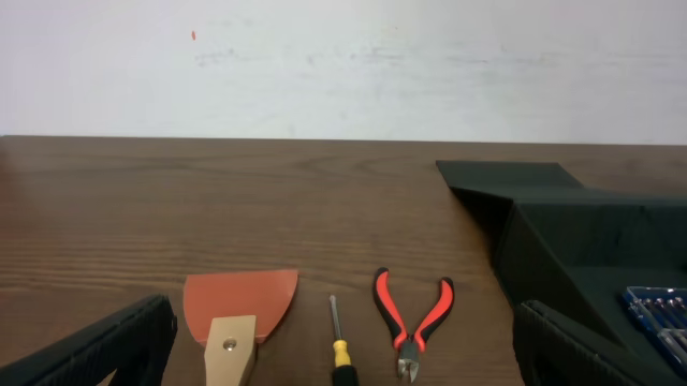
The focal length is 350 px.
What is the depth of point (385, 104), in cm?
63.6
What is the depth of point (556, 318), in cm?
8.0
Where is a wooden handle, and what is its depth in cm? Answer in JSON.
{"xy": [230, 346], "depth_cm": 25.8}
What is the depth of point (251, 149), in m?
0.593
